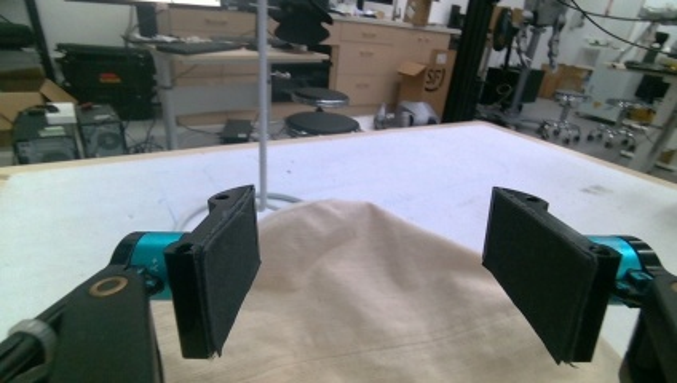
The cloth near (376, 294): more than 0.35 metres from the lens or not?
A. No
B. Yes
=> A. No
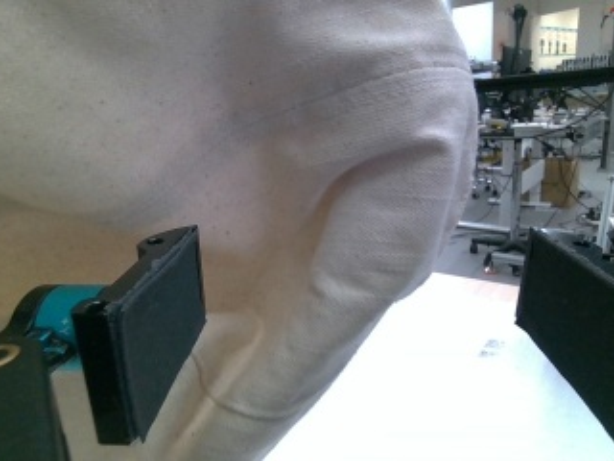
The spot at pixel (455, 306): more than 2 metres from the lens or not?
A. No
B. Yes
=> A. No
